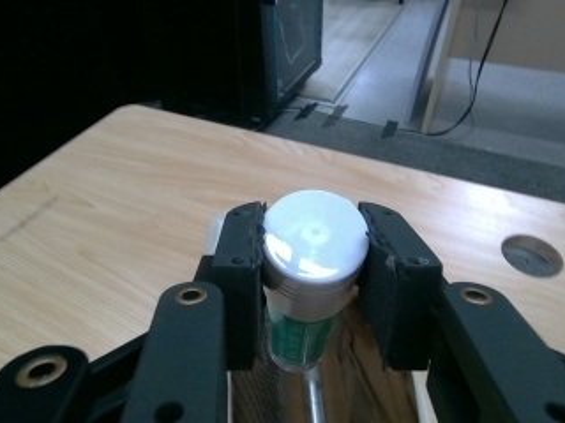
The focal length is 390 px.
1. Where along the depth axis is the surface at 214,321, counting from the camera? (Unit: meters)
0.06 m
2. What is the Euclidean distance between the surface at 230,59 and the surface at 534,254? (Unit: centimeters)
123 cm
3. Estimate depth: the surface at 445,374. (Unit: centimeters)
7 cm
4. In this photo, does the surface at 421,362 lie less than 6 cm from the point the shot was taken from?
no
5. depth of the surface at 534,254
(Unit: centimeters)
36 cm
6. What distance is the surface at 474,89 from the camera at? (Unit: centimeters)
151 cm
